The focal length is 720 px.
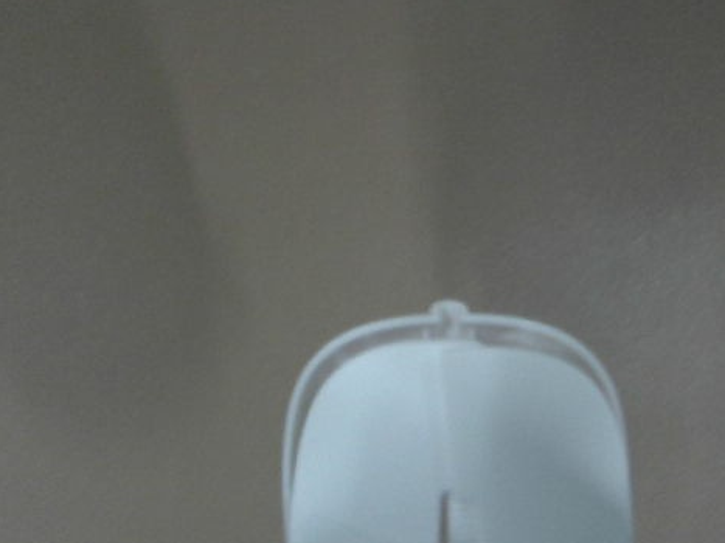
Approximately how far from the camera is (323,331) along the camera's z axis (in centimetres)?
21.0

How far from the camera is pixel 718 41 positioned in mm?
188

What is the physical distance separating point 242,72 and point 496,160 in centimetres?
7.1

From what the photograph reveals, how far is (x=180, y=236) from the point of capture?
0.19 meters

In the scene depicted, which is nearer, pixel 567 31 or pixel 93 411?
pixel 567 31

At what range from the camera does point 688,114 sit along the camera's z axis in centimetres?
19.5

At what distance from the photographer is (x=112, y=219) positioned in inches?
7.45

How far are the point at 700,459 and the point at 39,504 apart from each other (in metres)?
0.21

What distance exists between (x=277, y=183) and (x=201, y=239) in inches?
1.01

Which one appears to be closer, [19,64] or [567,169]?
[19,64]

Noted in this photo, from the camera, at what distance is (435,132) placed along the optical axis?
0.19 m

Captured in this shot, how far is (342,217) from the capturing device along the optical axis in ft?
0.65

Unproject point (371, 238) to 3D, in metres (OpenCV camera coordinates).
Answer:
(0.003, -0.009, 0.200)

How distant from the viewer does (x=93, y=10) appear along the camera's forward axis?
16.9 cm

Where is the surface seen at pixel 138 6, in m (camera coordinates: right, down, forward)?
(-0.053, -0.062, 0.170)

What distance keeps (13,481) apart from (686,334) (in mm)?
207

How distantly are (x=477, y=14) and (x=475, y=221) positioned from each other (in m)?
0.06

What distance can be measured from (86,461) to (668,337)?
180mm

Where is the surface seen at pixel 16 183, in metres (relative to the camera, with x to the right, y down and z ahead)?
(-0.087, -0.022, 0.183)

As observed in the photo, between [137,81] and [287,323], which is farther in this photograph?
[287,323]

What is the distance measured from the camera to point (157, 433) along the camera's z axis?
21.6 cm
